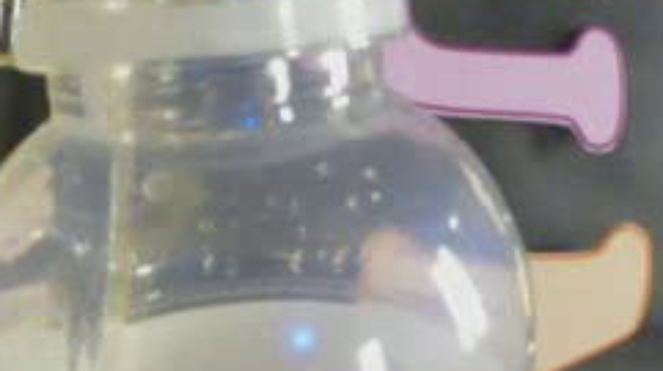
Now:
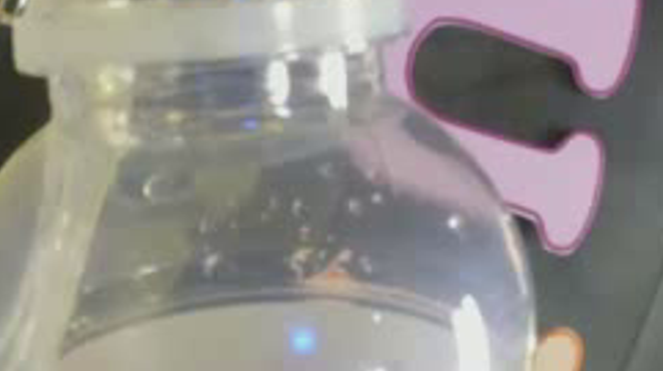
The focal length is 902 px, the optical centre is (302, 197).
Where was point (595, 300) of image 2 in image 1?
[648, 191]
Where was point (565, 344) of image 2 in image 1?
[631, 239]
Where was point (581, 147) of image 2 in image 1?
[595, 43]
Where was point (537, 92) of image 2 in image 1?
out of view
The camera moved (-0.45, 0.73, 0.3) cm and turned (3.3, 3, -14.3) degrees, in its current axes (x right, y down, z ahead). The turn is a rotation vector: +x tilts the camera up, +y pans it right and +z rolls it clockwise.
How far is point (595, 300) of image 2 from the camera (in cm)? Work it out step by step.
Match in image 1: (648, 191)
Lens distortion: too large to triangulate
Depth ≈ 88.8 cm
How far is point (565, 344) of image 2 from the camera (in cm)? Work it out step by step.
Match in image 1: (631, 239)
Lens distortion: too large to triangulate
Depth ≈ 88.4 cm
